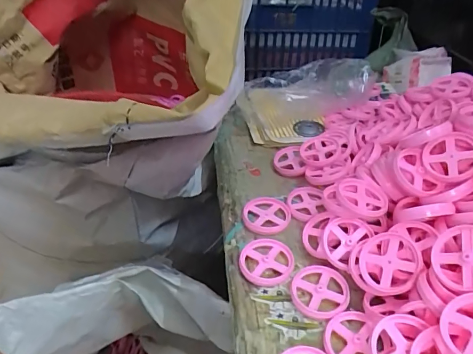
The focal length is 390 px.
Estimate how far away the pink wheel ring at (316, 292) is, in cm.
44.0
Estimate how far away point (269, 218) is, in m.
0.533
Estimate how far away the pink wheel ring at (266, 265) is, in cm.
47.1
